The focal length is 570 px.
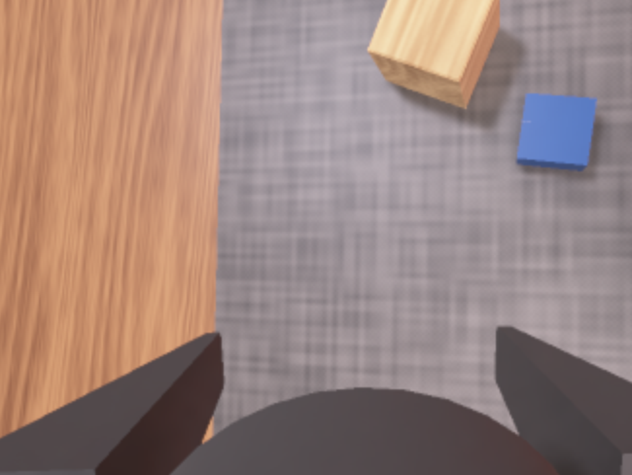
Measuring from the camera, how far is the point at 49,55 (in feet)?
1.104

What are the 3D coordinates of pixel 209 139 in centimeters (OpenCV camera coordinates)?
(-5.4, -5.1, 30.3)

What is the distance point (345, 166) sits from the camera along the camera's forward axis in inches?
10.90

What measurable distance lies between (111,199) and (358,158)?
0.138 meters

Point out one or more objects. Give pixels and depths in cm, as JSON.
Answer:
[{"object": "block", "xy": [436, 32], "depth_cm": 22.5}]

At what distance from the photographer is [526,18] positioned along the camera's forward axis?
0.829ft

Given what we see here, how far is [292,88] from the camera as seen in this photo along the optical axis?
0.943 ft

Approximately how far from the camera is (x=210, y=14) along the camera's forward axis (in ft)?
1.003

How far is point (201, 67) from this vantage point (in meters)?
0.306

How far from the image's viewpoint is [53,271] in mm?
329

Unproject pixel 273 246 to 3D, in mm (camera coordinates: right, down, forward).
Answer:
(-20, 4, 287)

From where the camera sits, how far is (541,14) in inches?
9.87
